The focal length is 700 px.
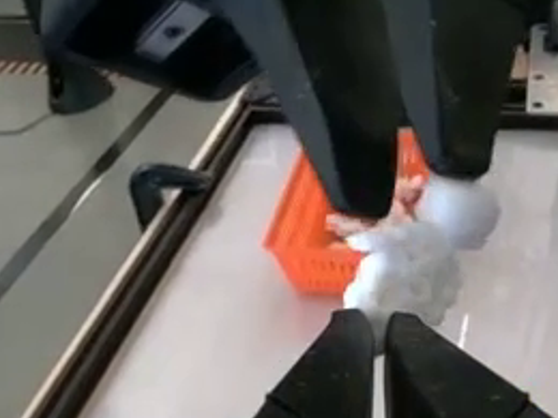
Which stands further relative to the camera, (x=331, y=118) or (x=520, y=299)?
(x=520, y=299)

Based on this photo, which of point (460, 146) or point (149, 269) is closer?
point (460, 146)

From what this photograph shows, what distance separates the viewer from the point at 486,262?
1.730 ft

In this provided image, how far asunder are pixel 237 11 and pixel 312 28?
0.059 feet

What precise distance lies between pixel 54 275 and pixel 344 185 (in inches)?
79.44

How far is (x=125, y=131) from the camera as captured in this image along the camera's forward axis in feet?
8.701

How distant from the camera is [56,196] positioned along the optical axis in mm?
2366

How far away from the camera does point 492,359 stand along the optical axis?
17.88 inches

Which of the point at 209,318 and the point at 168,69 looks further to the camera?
the point at 209,318

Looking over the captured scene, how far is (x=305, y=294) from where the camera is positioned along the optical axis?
53.6 centimetres

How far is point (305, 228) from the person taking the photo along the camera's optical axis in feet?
1.864

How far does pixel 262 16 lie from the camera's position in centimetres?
13.9

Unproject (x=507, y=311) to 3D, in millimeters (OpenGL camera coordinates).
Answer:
(162, -73, -484)

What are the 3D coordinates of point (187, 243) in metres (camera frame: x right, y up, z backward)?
(-0.079, -0.030, -0.615)

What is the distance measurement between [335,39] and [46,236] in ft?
7.148

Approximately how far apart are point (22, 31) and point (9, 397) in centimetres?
243.5

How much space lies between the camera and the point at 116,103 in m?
2.806
